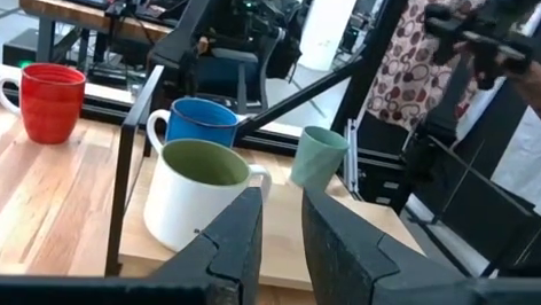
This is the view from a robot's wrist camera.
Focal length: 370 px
Input: How far does the TCP still need to travel forward to reach the level of the blue mug seen at x=187, y=119? Tell me briefly.
Output: Roughly 31.7 centimetres ahead of the tips.
Input: Which way must you shift to be aligned with the lettered mug seen at x=212, y=172: left or right? Tell me briefly.
Output: Pretty sure it's left.
Input: The lettered mug seen at x=212, y=172: still ahead of the fingertips after they advance 14 centimetres in the direction they face?
Output: Yes
Input: Follow the gripper's pointing line: does it get within 5 centimetres of the blue mug seen at x=187, y=119?
Output: No
